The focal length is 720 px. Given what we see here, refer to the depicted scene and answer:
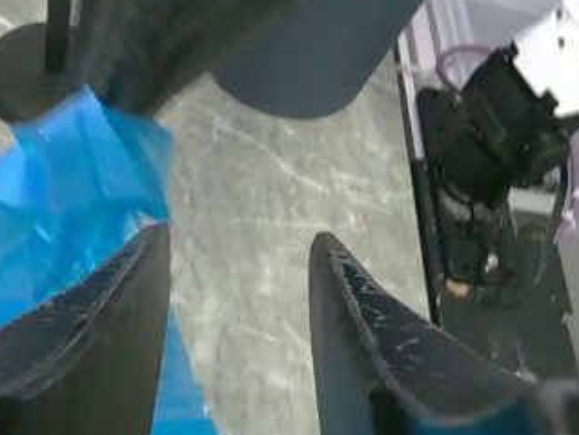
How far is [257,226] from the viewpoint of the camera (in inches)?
21.66

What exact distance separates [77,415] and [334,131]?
553 millimetres

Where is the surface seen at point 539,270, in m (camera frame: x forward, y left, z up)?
(0.598, -0.206, -0.043)

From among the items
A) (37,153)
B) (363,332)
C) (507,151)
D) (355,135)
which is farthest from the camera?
(355,135)

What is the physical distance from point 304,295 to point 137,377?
1.374 feet

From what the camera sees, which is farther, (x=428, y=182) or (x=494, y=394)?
(x=428, y=182)

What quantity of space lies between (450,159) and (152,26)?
0.487 metres

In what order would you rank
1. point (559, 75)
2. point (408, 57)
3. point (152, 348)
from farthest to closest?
point (408, 57)
point (559, 75)
point (152, 348)

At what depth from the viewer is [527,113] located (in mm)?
504

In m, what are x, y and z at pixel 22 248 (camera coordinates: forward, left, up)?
(0.174, 0.066, -0.008)

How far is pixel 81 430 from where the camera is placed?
8.4 centimetres

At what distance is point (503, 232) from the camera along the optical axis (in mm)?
603

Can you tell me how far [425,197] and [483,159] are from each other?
0.206 feet

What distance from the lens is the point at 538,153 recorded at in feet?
1.683

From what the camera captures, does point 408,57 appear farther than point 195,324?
Yes

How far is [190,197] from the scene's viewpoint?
1.783 feet

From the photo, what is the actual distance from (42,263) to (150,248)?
2.15 inches

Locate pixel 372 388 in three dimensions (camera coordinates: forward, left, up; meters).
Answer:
(0.076, -0.009, -0.018)

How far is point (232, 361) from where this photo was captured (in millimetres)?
490

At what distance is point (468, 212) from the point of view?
23.84 inches

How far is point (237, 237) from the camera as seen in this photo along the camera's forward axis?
0.539m

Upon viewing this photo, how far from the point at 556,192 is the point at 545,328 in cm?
12.2

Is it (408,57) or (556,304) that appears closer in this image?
(556,304)
